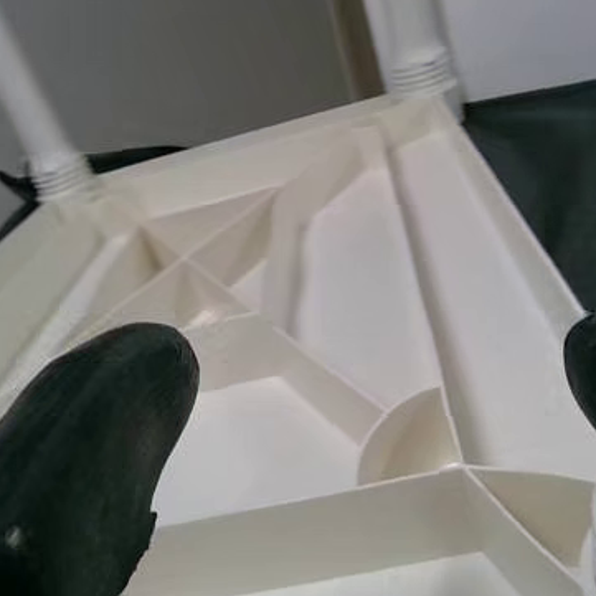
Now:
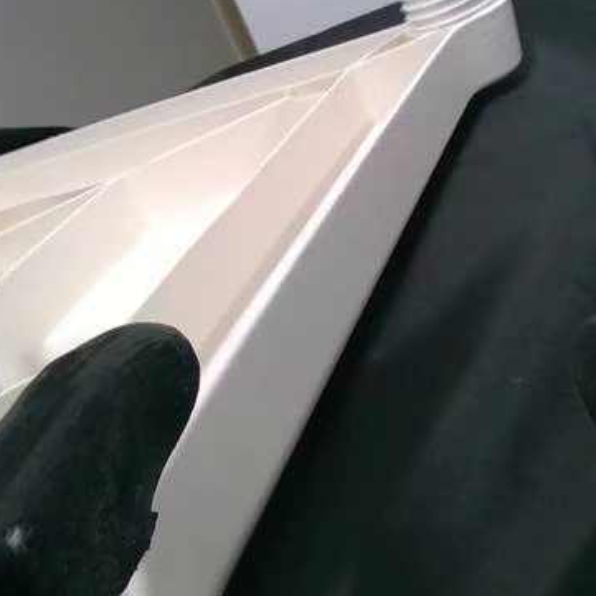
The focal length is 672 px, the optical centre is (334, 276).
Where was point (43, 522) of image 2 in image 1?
on the gripper
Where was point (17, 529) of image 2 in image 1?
on the gripper
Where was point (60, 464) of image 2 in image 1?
on the gripper
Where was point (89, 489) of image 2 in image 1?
on the gripper
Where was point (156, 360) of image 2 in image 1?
on the gripper
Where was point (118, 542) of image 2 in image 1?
on the gripper
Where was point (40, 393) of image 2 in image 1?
on the gripper
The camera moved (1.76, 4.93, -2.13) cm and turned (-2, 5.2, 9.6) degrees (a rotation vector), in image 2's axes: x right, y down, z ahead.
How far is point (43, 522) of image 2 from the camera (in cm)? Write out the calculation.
In image 1: it moves with the camera, so can't triangulate
Estimated depth ~ 6.2 cm
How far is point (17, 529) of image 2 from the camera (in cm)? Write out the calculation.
In image 1: it moves with the camera, so can't triangulate
Estimated depth ~ 6.0 cm
